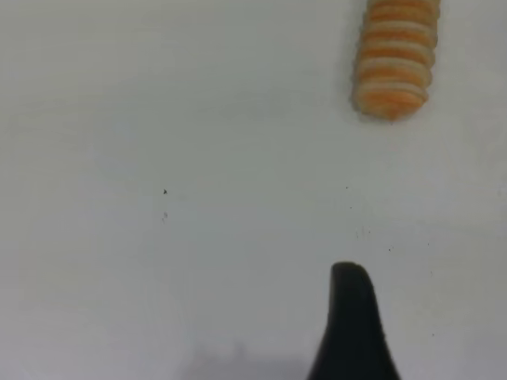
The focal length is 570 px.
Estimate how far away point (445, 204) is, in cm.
47.2
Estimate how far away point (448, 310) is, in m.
0.445
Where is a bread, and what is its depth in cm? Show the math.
Position in the image: (398, 38)
Endpoints: (362, 33), (434, 46)
Apparent size = √((434 - 362)² + (46 - 33)²) = 73 px
Real size ≈ 6.2 cm
Depth = focal length × real size / apparent size = 570 × 6.2 / 73 = 48.4 cm
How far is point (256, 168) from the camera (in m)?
0.487
